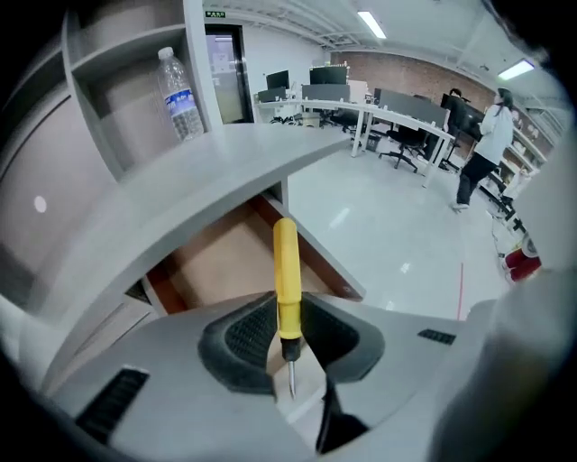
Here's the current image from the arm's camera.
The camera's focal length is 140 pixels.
Between the point at (284, 263) and the point at (339, 121), how much farther out is the latter?
1. 456.1 centimetres
2. 288.3 centimetres
3. 182.2 centimetres
4. 721.5 centimetres
3. 182.2 centimetres
Of the open wooden drawer at (212, 266) and the yellow-handled screwdriver at (285, 270), which sits deeper in the scene?
1. the yellow-handled screwdriver
2. the open wooden drawer
2. the open wooden drawer
I'm checking: the point at (196, 160) further than 8.5 centimetres from the camera?
1. Yes
2. No
1. Yes
distance from the yellow-handled screwdriver at (285, 270) to the open wooden drawer at (212, 266)?
1. 12.8 centimetres
2. 26.6 centimetres
1. 12.8 centimetres
